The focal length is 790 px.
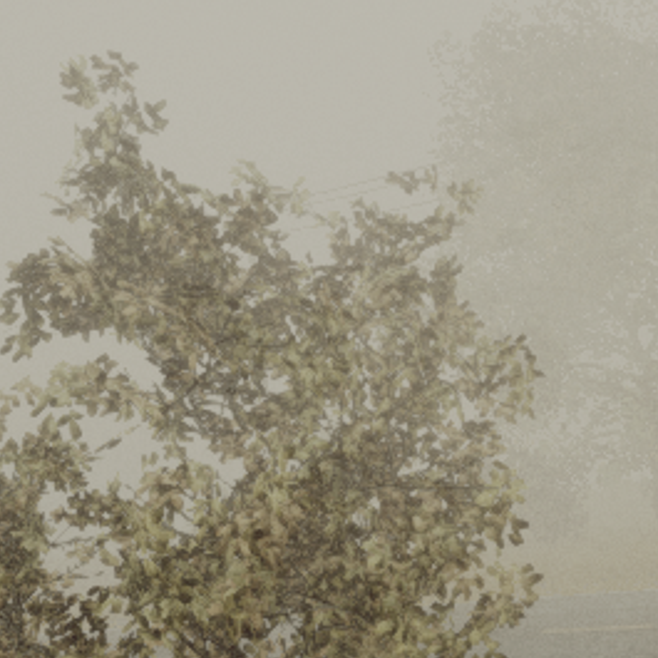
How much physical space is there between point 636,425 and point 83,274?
1573 centimetres

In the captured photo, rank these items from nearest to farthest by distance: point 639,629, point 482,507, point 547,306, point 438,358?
point 482,507 < point 438,358 < point 639,629 < point 547,306

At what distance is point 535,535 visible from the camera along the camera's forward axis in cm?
2514

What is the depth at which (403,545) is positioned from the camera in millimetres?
5692

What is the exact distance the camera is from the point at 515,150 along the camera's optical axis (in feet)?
64.3

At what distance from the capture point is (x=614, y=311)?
21.4 meters

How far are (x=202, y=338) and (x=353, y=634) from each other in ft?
7.89

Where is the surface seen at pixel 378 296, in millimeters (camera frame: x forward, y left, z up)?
(6441, -411, 251)

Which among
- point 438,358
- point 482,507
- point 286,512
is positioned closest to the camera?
point 286,512

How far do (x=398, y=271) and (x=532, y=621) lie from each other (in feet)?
25.1

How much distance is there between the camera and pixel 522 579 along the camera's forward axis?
602 cm

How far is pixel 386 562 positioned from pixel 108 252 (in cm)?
309

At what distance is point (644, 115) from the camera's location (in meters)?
19.7

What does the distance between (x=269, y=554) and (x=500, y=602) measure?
6.85ft

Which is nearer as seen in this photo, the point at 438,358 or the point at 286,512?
the point at 286,512

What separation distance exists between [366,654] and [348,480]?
5.08ft

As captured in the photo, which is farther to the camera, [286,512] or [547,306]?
[547,306]

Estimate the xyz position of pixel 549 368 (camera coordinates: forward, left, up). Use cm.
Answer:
(1904, -536, -99)

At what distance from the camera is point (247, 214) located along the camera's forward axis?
6.07 m

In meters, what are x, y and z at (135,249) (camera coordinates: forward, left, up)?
(6.50, 1.56, 0.63)

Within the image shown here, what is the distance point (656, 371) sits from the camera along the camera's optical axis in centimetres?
1712

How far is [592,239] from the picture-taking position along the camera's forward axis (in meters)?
20.0
